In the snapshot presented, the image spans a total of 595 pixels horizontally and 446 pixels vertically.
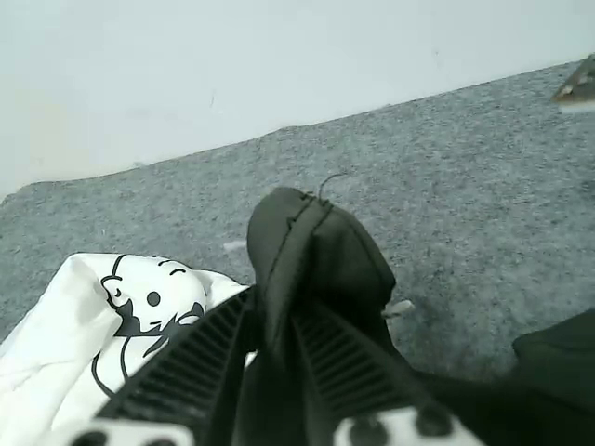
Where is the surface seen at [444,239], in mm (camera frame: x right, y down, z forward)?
(98, 10, 277)

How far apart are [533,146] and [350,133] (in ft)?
0.516

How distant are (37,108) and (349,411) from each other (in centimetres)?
49.8

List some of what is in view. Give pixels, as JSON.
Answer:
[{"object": "dark olive shirt", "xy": [311, 252]}]

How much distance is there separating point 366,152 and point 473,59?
0.144 m

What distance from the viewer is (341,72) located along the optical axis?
0.417 meters

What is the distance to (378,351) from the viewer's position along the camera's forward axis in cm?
9.8

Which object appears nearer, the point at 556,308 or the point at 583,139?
the point at 556,308

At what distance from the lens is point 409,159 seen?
0.349m

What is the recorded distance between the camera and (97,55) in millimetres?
411

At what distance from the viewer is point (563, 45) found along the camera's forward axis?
38.7cm

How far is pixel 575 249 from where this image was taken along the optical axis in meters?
0.242

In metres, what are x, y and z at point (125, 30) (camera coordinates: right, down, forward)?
(-0.159, -0.182, 0.394)

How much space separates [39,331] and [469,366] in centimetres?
25.9

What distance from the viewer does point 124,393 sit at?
85mm

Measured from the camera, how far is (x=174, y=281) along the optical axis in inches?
11.25

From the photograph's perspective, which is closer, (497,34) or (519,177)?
(519,177)

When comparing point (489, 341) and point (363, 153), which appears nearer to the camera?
point (489, 341)
